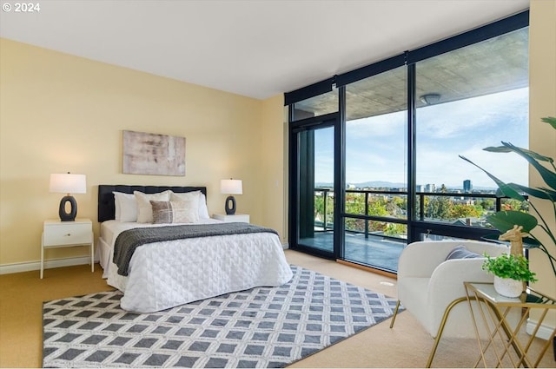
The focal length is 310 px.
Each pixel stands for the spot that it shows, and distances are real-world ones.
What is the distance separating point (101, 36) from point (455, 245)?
419 cm

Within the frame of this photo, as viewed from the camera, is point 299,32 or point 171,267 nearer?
point 171,267

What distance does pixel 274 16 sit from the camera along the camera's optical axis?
119 inches

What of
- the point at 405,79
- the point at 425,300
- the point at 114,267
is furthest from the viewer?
the point at 405,79

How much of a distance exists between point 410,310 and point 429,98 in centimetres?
258

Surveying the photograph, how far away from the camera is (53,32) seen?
3459 mm

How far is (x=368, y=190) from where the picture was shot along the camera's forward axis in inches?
168

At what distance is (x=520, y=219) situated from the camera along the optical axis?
1.76 meters

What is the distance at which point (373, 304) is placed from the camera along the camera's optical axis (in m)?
2.89

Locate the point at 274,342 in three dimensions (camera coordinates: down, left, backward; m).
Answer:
(1.10, 0.03, -2.14)

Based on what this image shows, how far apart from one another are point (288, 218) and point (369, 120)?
7.31ft

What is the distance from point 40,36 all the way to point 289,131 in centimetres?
365

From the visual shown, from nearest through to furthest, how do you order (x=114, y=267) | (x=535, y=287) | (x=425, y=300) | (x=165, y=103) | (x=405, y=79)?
(x=425, y=300), (x=535, y=287), (x=114, y=267), (x=405, y=79), (x=165, y=103)

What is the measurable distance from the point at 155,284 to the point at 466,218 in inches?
125

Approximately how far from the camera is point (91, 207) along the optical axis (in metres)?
4.20

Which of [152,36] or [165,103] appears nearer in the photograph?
[152,36]

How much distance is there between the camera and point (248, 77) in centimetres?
476

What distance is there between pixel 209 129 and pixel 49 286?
10.4 ft

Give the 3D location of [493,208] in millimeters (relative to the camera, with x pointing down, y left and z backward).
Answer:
(245, -2169, -3100)

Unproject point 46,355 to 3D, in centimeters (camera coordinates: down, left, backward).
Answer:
(106, 144, -191)

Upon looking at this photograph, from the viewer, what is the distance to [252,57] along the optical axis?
4.02 m

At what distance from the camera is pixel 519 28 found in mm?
2910

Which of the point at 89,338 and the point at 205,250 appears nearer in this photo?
the point at 89,338
